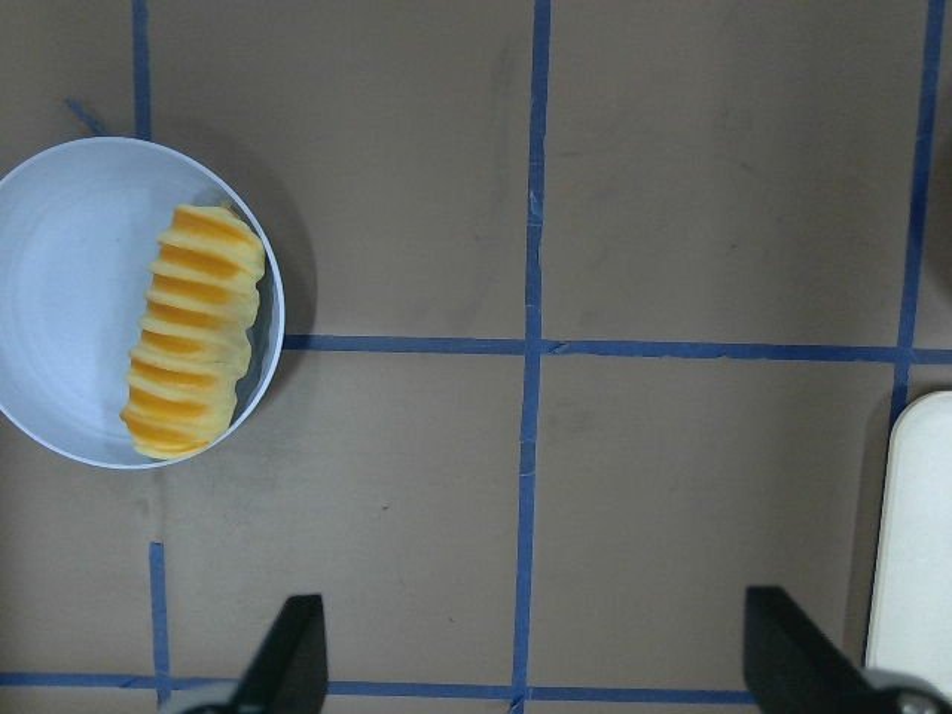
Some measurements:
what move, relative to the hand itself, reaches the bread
left by 17.5 cm, up by 3.5 cm and forward by 23.9 cm
